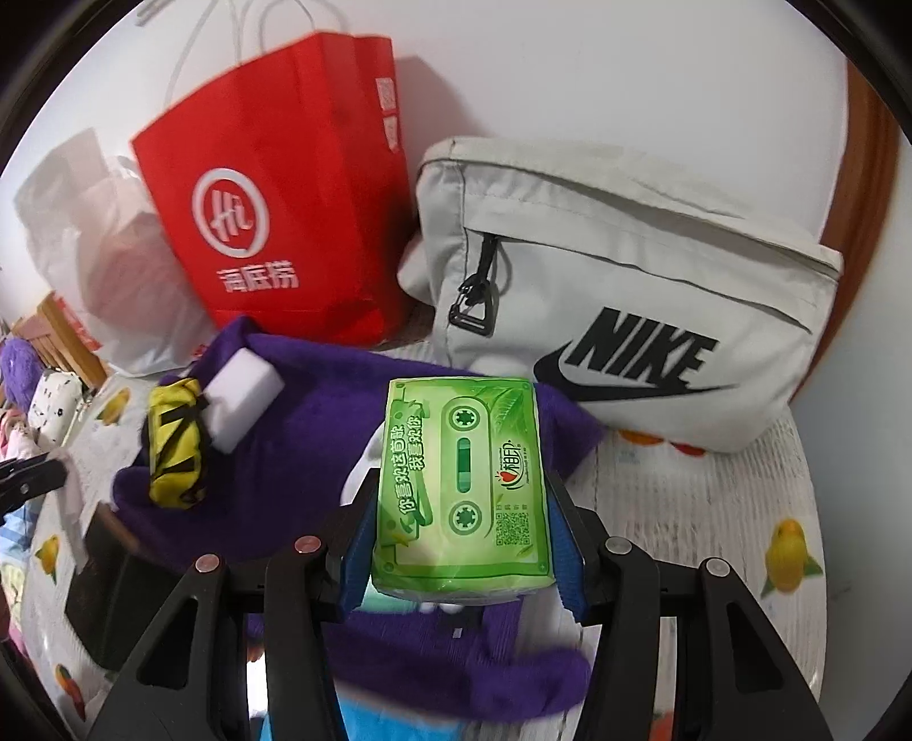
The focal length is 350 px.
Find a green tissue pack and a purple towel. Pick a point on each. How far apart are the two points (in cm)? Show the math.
Green tissue pack: at (463, 511), depth ≈ 9.7 cm
Purple towel: at (271, 492), depth ≈ 22.4 cm
Gap across the image ≈ 14.9 cm
Depth gap = 22.4 − 9.7 = 12.7 cm
Total distance = √(gap across the image² + depth gap²) = √(14.9² + 12.7²) = 19.6 cm
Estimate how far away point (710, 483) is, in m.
0.213
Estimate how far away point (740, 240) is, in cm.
15.4
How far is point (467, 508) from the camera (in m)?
0.097
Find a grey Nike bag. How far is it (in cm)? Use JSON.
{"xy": [599, 273], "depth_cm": 18.3}
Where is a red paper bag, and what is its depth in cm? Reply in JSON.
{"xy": [277, 178], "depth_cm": 18.9}
